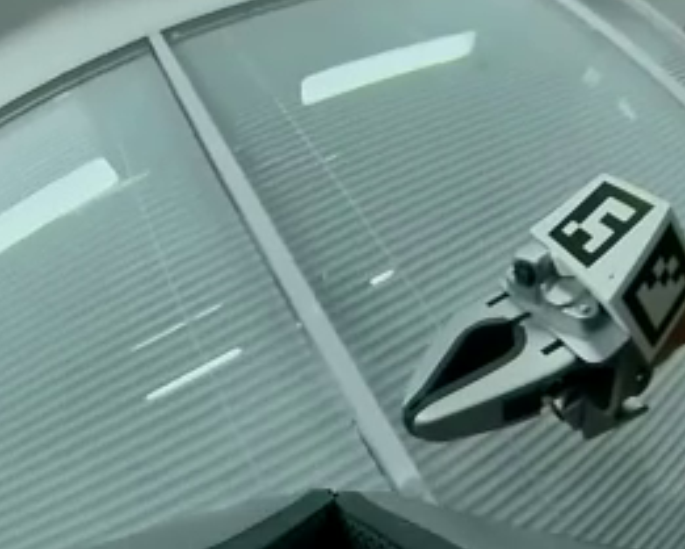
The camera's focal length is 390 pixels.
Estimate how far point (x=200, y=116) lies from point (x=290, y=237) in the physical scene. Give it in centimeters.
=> 44.1 centimeters
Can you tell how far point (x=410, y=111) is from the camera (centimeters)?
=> 95.5 centimeters
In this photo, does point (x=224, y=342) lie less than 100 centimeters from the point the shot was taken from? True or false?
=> true
